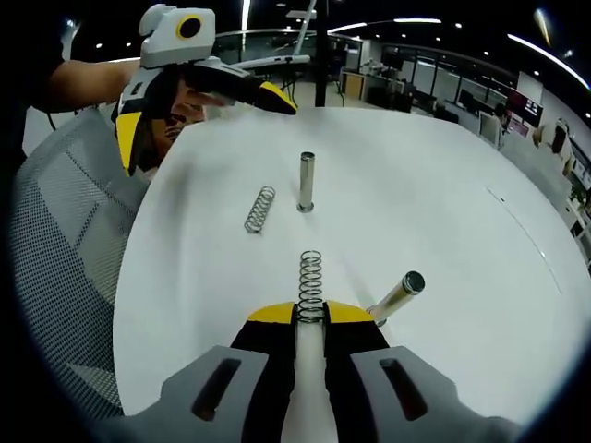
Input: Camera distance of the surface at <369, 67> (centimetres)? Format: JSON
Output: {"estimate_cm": 385.3}
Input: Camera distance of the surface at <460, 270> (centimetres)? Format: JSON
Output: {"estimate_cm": 13.9}
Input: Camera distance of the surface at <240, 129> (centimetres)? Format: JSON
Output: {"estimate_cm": 37.5}
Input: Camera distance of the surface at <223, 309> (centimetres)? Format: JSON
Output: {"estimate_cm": 11.8}
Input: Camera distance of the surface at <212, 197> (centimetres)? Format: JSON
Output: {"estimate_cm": 20.5}
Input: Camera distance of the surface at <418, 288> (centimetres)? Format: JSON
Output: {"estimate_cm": 7.4}
